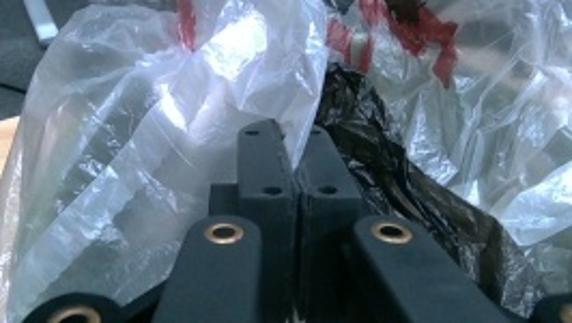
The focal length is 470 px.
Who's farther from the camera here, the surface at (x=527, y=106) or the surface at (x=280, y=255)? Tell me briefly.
I'd go with the surface at (x=527, y=106).

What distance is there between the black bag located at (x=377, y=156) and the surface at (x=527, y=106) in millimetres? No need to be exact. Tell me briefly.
About 64 mm, straight-line.

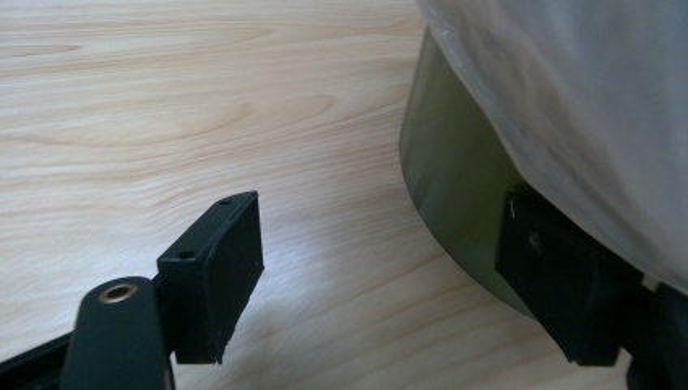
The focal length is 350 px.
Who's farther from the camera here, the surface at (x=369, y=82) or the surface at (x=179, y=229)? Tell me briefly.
I'd go with the surface at (x=369, y=82).

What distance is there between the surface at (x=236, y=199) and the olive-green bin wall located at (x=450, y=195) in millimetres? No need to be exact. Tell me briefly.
About 79 mm, straight-line.

